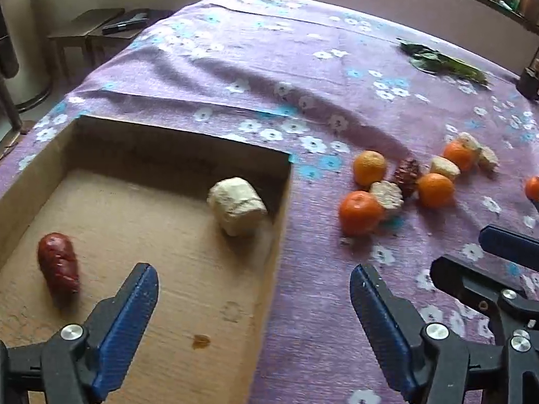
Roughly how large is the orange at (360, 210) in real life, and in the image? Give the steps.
Physical size: about 3.4 cm
Edge pixels: (358, 190), (364, 235)
Size in the image = sqrt((364 - 358)^2 + (235 - 190)^2) = 45 px
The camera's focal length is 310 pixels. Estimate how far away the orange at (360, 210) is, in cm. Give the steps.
Depth = focal length * physical size / size in the image = 310 * 3.4 / 45 = 23.4 cm
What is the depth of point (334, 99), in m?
0.332
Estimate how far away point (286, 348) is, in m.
0.179
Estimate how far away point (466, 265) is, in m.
0.123
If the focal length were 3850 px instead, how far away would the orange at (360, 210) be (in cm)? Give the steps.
Depth = focal length * physical size / size in the image = 3850 * 3.4 / 45 = 290.9 cm
